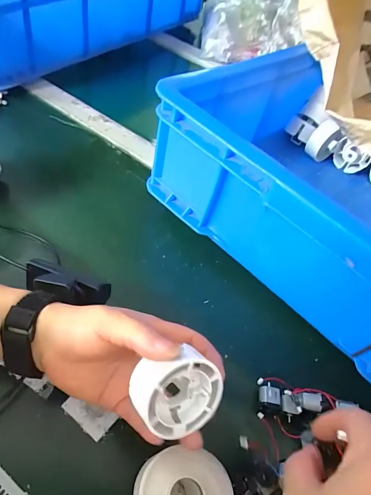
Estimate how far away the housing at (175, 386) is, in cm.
20.7
